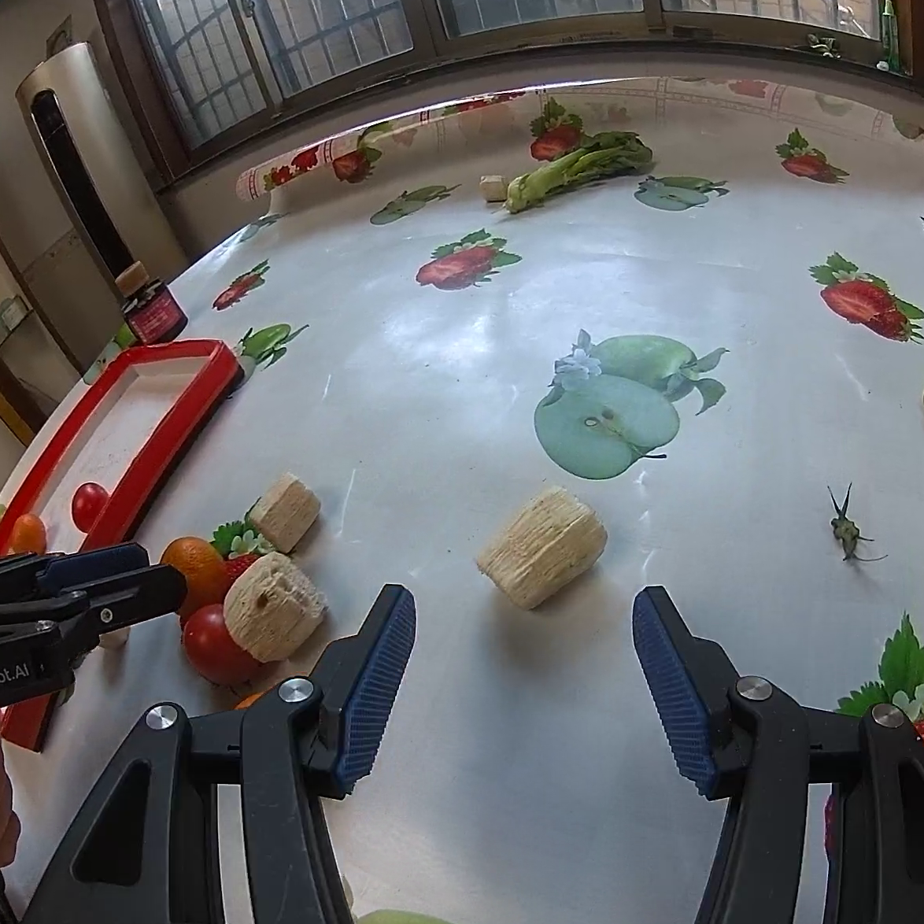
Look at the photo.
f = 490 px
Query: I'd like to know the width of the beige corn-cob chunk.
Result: about 3.7 centimeters
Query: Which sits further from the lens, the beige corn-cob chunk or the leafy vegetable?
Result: the leafy vegetable
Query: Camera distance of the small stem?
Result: about 14.5 centimeters
